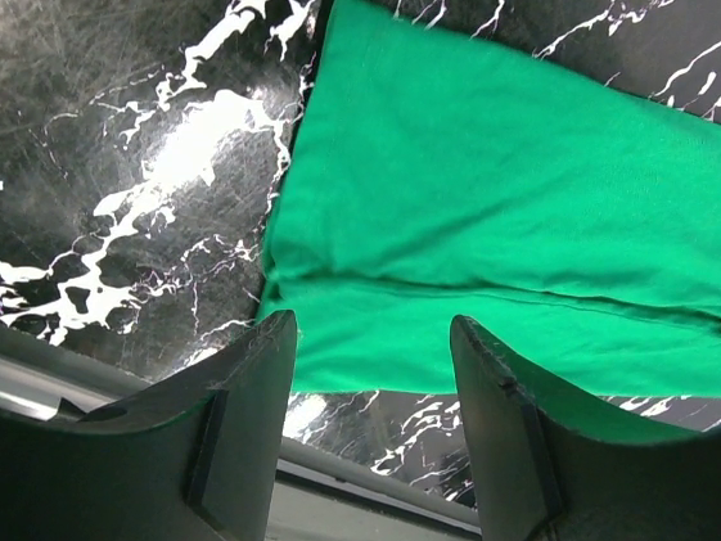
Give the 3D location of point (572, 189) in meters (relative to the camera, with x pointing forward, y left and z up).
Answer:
(0.264, -0.114, 0.044)

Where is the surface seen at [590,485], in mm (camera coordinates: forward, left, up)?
(55, -26, -24)

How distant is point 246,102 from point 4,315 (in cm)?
15.0

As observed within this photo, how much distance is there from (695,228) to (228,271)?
0.927 ft

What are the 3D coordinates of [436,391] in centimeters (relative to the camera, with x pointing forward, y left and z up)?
(33.9, -5.1, -8.2)

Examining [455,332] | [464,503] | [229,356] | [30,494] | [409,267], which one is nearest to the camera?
[30,494]

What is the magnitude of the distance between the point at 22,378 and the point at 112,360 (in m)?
0.041

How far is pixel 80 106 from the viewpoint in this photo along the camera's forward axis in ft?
0.610

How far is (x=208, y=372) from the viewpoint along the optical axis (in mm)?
99

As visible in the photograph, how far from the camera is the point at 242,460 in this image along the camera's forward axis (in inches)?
3.87

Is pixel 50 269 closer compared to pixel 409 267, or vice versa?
pixel 50 269

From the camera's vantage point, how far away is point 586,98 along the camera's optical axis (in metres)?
0.233

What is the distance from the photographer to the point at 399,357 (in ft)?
1.030

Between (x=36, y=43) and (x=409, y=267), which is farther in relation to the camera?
(x=409, y=267)

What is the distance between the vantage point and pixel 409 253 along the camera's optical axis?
0.264m

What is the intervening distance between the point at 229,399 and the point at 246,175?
148 millimetres

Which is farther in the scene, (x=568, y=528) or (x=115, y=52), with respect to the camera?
(x=115, y=52)

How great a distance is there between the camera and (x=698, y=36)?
0.230 metres

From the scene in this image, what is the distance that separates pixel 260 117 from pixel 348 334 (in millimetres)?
135

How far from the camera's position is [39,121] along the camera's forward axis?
18.6 cm

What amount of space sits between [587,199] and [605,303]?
86 millimetres

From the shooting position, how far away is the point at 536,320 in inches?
12.52

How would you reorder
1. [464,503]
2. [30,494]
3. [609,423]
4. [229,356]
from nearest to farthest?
[30,494] < [609,423] < [229,356] < [464,503]
